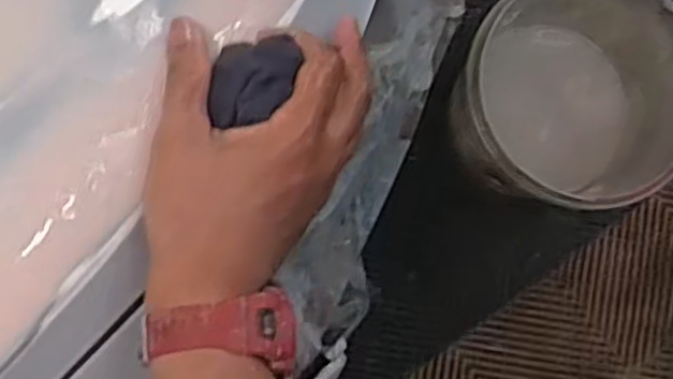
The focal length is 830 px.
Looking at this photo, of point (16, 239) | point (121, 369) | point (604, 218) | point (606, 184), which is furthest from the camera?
point (604, 218)

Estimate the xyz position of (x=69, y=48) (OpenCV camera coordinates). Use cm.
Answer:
(-13.4, -7.1, 41.4)

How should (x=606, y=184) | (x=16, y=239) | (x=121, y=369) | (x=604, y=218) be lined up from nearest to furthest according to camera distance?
(x=16, y=239)
(x=121, y=369)
(x=606, y=184)
(x=604, y=218)

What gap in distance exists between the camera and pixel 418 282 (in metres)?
1.30

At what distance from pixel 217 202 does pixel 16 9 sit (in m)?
0.14

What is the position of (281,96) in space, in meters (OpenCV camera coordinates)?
(-0.027, -0.047, 0.414)

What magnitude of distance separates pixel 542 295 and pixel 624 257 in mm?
145

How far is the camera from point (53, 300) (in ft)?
1.34

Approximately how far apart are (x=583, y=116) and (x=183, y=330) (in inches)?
35.60

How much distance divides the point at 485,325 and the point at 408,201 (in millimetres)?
232

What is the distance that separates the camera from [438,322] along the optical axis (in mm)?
1299

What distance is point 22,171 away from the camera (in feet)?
1.31

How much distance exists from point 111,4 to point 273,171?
12.3 centimetres

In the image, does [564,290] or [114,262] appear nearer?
[114,262]

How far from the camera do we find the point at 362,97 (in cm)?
45.0

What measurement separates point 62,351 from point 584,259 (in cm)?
102.4

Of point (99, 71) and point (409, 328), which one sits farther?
point (409, 328)

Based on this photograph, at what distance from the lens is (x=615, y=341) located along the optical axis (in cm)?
130.0

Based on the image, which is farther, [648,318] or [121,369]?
[648,318]

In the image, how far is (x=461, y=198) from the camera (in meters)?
1.30

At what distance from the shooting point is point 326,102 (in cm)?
42.0

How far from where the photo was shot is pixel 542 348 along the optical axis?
1297 mm

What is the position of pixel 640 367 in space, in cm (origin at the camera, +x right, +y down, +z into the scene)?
(47.3, 27.7, 129.3)
